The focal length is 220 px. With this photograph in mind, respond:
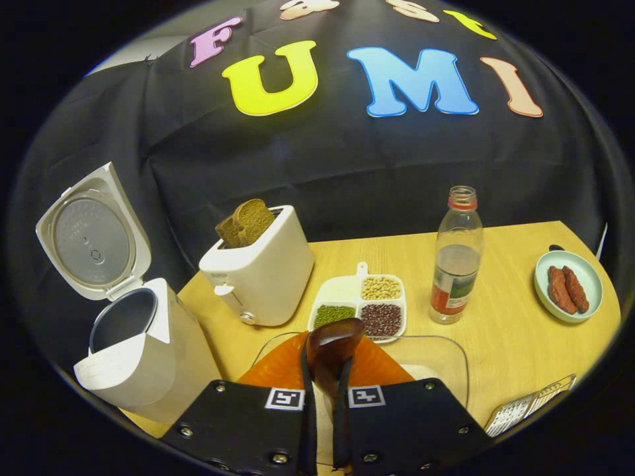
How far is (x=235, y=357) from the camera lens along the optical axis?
0.303 metres

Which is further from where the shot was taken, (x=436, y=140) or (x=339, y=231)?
(x=339, y=231)

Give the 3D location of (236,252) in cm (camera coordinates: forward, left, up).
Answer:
(31.0, 12.4, -2.5)

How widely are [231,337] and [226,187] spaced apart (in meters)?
0.532

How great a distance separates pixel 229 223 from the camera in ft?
1.124

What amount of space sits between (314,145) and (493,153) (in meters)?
0.532

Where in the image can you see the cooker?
[137,357]

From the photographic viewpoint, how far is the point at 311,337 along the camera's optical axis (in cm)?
9.3

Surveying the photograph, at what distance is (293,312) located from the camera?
0.365 meters

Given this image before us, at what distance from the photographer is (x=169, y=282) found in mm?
710

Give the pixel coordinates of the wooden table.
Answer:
(514, 344)

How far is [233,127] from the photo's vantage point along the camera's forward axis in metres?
0.553

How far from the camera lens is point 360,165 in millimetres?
552

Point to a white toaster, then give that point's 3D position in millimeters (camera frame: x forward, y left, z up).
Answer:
(259, 271), at (296, 83, -54)

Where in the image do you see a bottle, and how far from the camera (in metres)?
[456, 258], 0.202 metres

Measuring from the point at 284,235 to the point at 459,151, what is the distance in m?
0.530

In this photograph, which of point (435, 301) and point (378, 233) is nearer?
point (435, 301)

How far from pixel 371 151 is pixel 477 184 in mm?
336

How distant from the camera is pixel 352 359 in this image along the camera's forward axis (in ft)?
0.312

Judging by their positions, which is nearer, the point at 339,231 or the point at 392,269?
the point at 392,269

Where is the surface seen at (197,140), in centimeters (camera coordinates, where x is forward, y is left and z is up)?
(57.6, 41.3, 38.0)

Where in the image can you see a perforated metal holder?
(527, 406)

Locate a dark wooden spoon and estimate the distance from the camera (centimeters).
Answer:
(333,342), 8.8 centimeters
